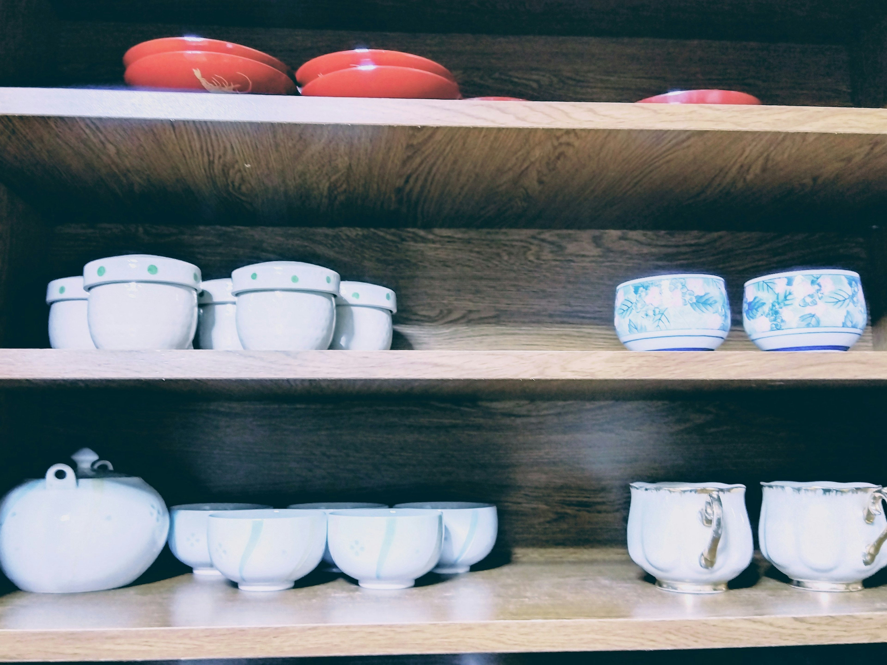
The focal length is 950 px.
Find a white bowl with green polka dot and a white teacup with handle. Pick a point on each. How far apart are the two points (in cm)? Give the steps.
White bowl with green polka dot: pixel (142, 302), depth ~ 67.2 cm
White teacup with handle: pixel (689, 534), depth ~ 68.5 cm
Gap in the image plane ~ 42.4 cm
Depth gap = 68.5 - 67.2 = 1.3 cm
Straight-line distance = sqrt(gap in the image plane**2 + depth gap**2) = sqrt(42.4**2 + 1.3**2) = 42.4 cm
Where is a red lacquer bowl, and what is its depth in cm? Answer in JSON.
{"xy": [208, 74], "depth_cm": 69.4}
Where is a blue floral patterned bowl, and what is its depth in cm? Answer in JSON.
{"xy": [804, 310], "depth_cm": 70.1}
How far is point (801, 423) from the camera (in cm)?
86.0
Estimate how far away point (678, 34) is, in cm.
89.0
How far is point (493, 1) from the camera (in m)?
0.835
